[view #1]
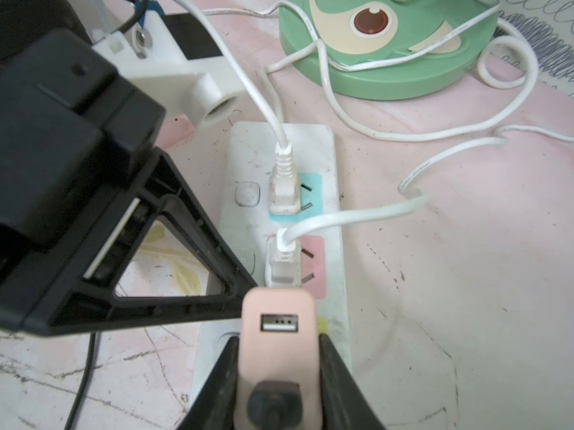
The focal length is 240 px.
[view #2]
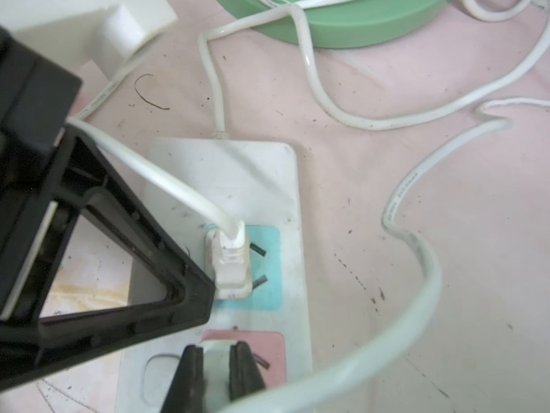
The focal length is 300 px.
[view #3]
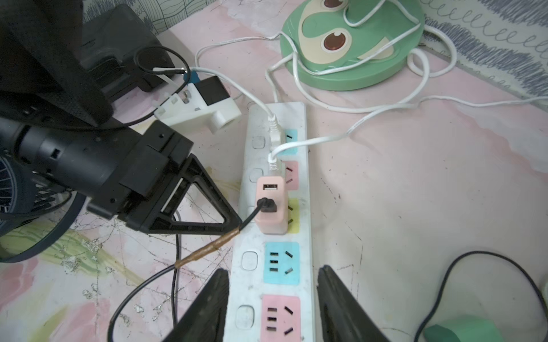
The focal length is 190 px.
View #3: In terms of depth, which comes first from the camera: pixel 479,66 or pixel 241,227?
Pixel 241,227
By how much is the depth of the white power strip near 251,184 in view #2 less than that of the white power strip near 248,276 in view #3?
2.8 centimeters
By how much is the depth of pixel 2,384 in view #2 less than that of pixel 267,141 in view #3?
18.8 centimeters
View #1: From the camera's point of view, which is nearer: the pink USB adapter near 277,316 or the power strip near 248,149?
The pink USB adapter
